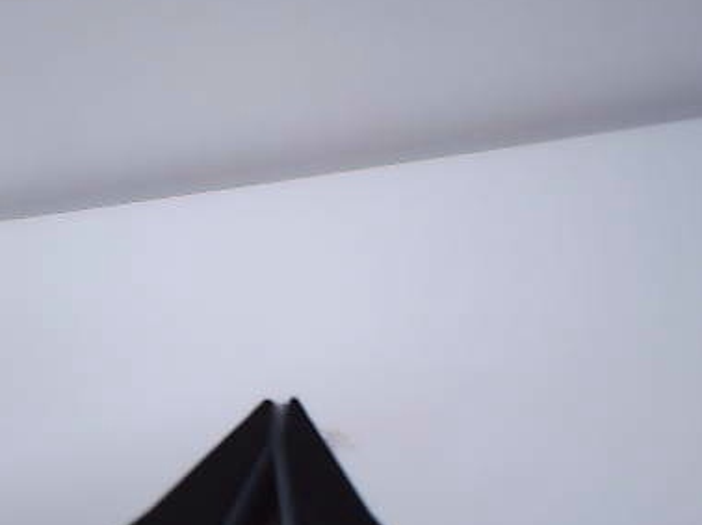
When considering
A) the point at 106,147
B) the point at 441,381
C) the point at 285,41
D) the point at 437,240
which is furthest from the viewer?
the point at 106,147

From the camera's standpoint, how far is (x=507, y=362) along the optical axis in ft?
1.32

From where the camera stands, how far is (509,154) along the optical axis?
541 millimetres

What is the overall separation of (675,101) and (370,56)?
19.3 cm

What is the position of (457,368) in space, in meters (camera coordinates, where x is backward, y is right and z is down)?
(-0.406, 0.051, 0.051)

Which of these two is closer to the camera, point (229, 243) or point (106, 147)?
point (229, 243)

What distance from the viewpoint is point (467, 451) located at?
0.37 m

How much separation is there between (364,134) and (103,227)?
184mm

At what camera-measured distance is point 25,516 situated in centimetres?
38.7

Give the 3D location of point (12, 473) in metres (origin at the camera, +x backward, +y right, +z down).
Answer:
(-0.407, -0.166, 0.104)

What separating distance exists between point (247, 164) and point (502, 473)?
299 millimetres

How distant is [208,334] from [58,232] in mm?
166

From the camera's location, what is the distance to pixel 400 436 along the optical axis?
38.3 cm

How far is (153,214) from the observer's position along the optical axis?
1.829 feet

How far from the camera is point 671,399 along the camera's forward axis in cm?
37.4

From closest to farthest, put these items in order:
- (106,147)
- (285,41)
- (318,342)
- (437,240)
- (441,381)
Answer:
(441,381), (318,342), (437,240), (285,41), (106,147)

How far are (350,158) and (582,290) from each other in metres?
0.20

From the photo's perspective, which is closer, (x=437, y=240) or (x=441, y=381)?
(x=441, y=381)

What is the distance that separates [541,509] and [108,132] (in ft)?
1.22

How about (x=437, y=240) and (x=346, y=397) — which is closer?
(x=346, y=397)

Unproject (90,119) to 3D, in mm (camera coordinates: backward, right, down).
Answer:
(-556, -173, -95)

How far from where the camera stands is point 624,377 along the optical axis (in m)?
0.39

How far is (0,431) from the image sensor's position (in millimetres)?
425
